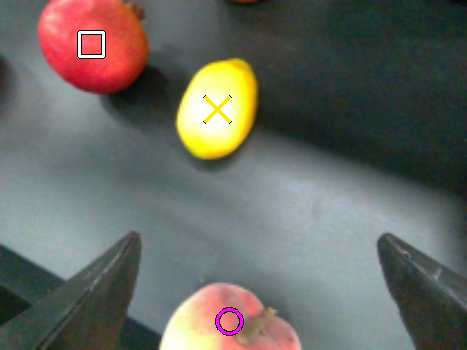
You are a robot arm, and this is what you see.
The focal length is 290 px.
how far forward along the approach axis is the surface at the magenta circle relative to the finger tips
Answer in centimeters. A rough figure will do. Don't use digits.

two centimetres

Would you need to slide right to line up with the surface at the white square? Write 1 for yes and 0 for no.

0

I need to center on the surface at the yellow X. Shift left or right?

left

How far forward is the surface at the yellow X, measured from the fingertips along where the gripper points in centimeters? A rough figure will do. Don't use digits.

twelve centimetres

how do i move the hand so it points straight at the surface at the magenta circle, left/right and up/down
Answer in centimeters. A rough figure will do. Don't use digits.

left one centimetre; down seven centimetres

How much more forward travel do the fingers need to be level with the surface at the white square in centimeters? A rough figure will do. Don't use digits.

fifteen centimetres

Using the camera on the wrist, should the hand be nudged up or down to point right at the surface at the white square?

up

